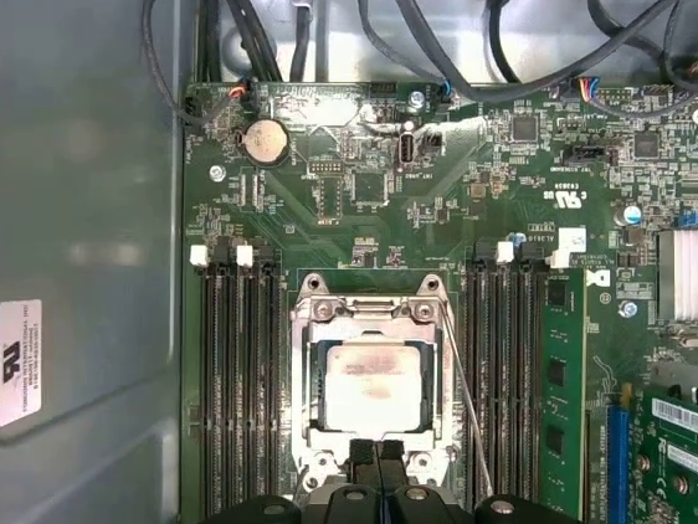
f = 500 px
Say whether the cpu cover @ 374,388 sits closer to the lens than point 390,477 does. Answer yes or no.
No
